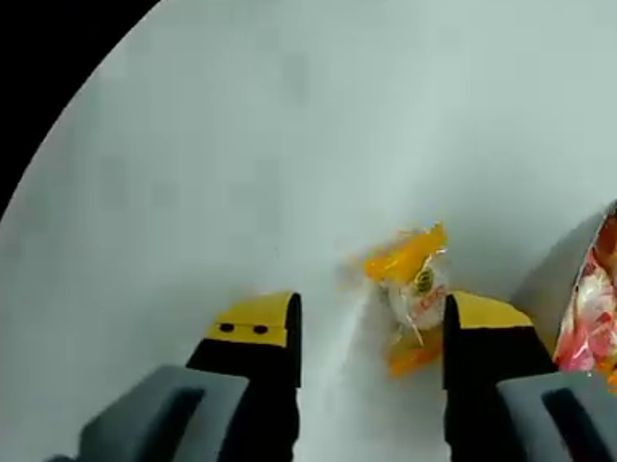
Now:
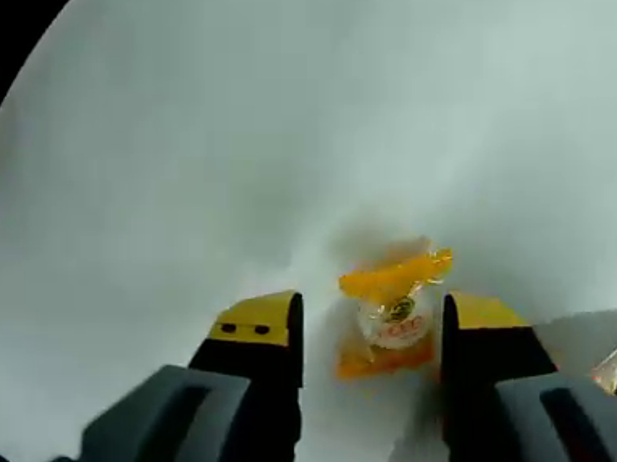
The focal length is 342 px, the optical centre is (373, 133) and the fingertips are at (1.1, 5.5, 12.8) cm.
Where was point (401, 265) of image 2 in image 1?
[410, 243]
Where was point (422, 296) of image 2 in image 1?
[436, 266]
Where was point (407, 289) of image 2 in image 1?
[422, 261]
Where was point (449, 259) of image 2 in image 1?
[444, 231]
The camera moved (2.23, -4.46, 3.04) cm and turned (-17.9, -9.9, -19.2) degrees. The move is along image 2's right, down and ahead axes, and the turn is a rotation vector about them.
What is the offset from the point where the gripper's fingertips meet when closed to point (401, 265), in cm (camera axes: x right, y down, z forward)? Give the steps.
In image 1: (410, 243)
Lens distortion: small
Without the rotation = (410, 243) rotated by (17.9, 9.9, 19.2) degrees = (447, 151)
Parallax in y = 151 - 265 = -114 px
Pixels from centre = 151 - 133 = 18 px
Depth = (focal length × move down - pixels from centre × move ahead) / parallax = (342 × (-4.46) - 18 × 3.04) / (-114) = (-1525.32 - 54.72) / (-114) = -1580.04 / (-114) = 13.9 cm
Right of the camera ≈ 1.2 cm
Down from the camera ≈ 5.7 cm
Offset = (right, down, depth) - fingertips = (1.2, 5.7, 13.9) - (1.1, 5.5, 12.8) = (0.1, 0.2, 1.1) cm
Is that point where the fingertips would close? maybe
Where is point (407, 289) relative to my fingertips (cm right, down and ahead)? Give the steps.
In image 1: (422, 261)
Lens distortion: noticeable, but triangulation still works here
Without the rotation = (422, 261) rotated by (17.9, 9.9, 19.2) degrees = (452, 170)
Parallax in y = 170 - 289 = -119 px
Pixels from centre = 170 - 133 = 37 px
Depth = (focal length × move down - pixels from centre × move ahead) / parallax = (342 × (-4.46) - 37 × 3.04) / (-119) = (-1525.32 - 112.48) / (-119) = -1637.8 / (-119) = 13.8 cm
Right of the camera ≈ 1.5 cm
Down from the camera ≈ 6.8 cm
Offset = (right, down, depth) - fingertips = (1.5, 6.8, 13.8) - (1.1, 5.5, 12.8) = (0.4, 1.3, 1.0) cm
Is that point where the fingertips would close? maybe
